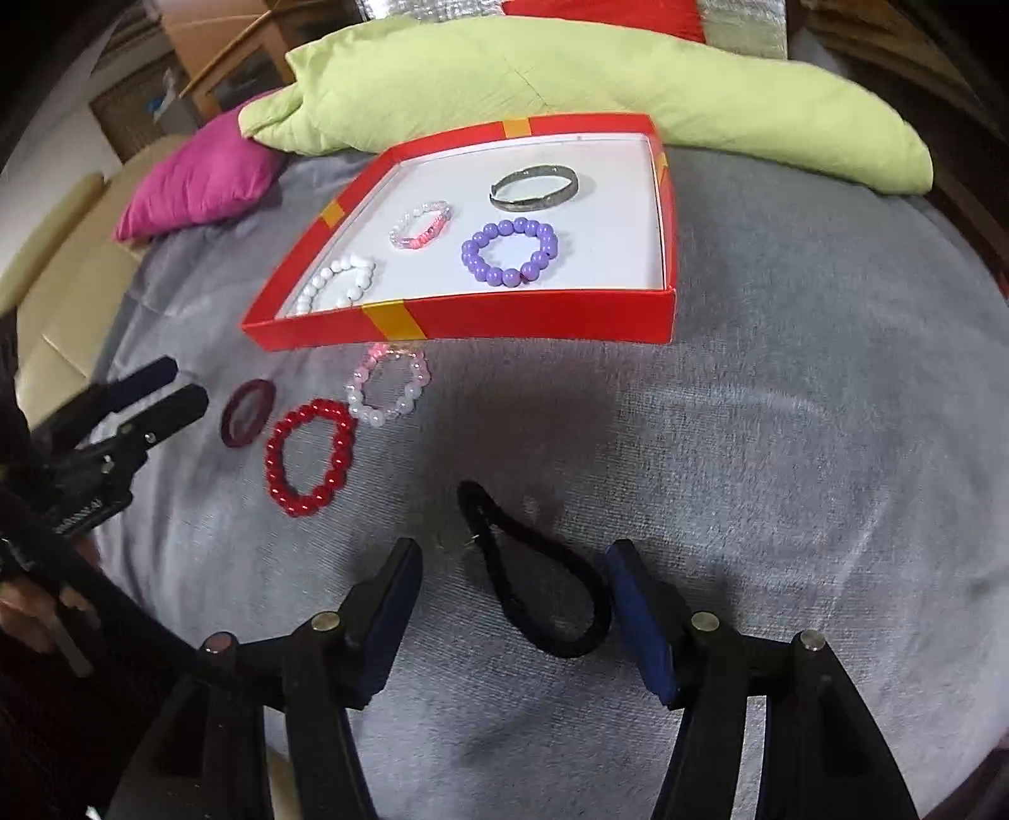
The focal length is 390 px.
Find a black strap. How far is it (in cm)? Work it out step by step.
Pixel: (478, 508)
Edges: (497, 597), (552, 540)
Apparent size = sqrt((552 - 497)**2 + (597 - 540)**2) = 79 px
Actual size ~ 2.7 cm
Distance = focal length * actual size / apparent size = 390 * 2.7 / 79 = 13.3 cm
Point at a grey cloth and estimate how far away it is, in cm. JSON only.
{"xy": [807, 459], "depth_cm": 11.8}
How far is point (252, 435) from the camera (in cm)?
19.1
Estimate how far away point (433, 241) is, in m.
0.227
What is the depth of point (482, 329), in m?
0.173
